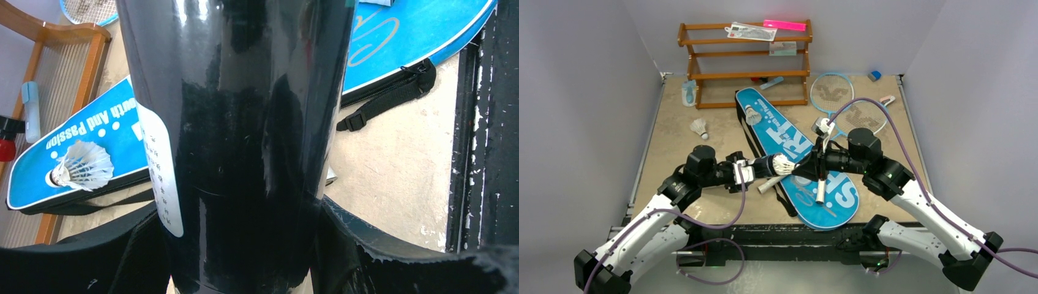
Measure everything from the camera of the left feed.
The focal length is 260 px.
**Question:** What is the distance between pixel (469, 162) and the black tube at (245, 122), measured point to point?
A: 26.5 centimeters B: 18.3 centimeters C: 38.4 centimeters
**Answer:** A

**Question:** depth of the white label at (162, 178)
A: 12.2 centimeters B: 7.7 centimeters
**Answer:** B

**Question:** Could you estimate how far the black tube at (245, 122) is from the camera?
A: 3.5 centimeters B: 6.3 centimeters C: 1.9 centimeters D: 11.5 centimeters
**Answer:** B

